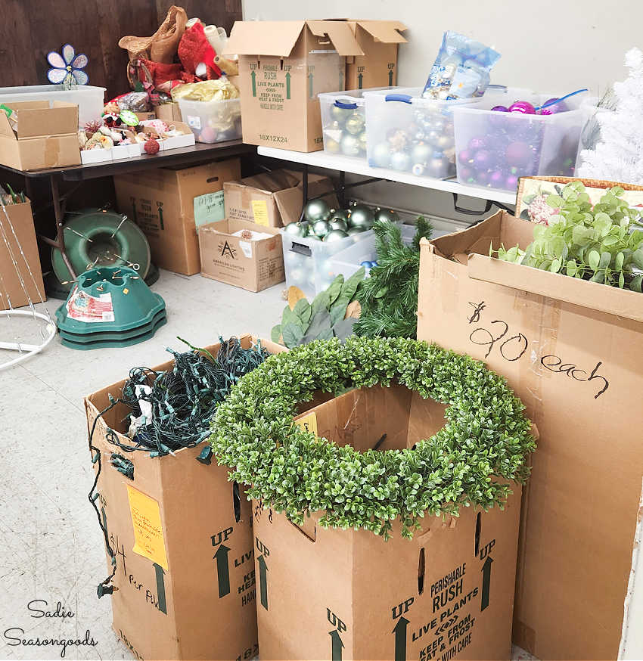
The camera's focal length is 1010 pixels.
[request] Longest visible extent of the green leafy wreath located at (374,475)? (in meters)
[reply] That's around 0.68 metres.
